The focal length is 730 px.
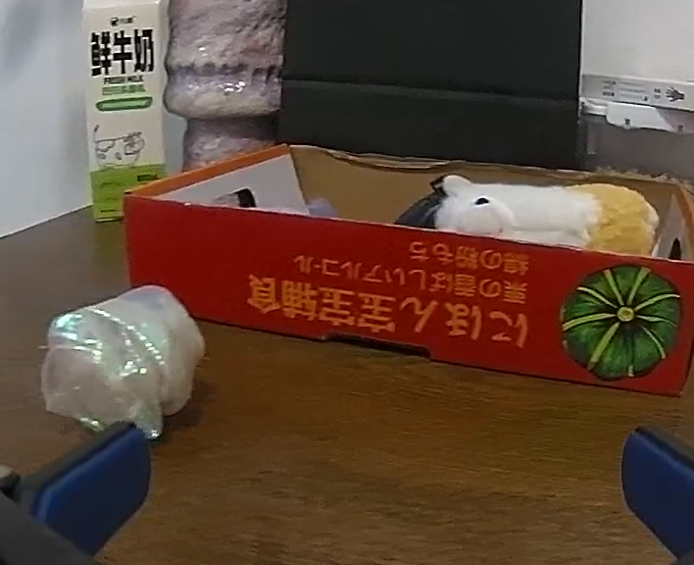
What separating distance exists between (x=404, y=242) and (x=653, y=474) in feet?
0.836

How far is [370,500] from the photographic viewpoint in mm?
267

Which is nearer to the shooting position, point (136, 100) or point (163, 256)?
point (163, 256)

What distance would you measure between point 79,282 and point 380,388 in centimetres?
25.5

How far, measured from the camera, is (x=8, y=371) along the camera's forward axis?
0.359 meters

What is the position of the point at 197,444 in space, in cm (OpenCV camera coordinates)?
(-6.4, 6.9, 30.2)

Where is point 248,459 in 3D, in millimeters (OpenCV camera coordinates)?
(-41, 72, 291)

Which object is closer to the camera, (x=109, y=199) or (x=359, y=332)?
(x=359, y=332)

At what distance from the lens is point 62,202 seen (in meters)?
0.890

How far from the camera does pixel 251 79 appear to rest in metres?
0.633

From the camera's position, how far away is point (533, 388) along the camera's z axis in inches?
13.94

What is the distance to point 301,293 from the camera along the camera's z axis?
1.306ft

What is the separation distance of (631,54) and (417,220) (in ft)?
1.192

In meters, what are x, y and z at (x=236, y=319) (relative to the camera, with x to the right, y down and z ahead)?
(-0.064, 0.021, 0.420)

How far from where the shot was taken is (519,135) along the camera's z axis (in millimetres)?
565

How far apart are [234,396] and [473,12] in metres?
0.375

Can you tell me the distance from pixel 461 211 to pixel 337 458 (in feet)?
0.476

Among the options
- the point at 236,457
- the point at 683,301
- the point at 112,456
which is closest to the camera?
the point at 112,456

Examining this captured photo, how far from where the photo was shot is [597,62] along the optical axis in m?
0.639

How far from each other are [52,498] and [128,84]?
594mm

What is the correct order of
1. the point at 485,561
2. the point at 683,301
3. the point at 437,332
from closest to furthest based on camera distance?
1. the point at 485,561
2. the point at 683,301
3. the point at 437,332

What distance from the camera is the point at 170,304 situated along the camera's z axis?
30.2 cm

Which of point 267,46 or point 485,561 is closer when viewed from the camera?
point 485,561
